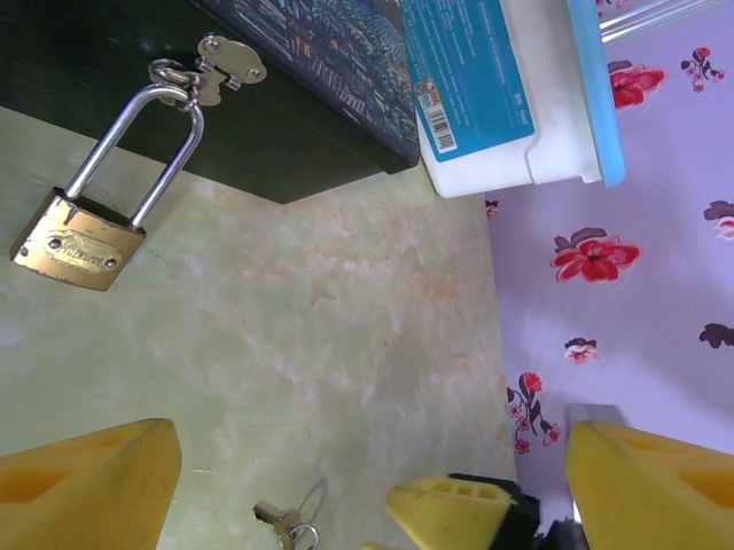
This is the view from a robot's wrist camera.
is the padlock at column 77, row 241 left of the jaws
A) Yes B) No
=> A
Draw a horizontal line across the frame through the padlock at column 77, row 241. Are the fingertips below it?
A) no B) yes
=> B
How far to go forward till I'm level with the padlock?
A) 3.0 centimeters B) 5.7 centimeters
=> B
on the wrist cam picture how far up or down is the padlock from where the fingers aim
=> 1.3 centimeters up.
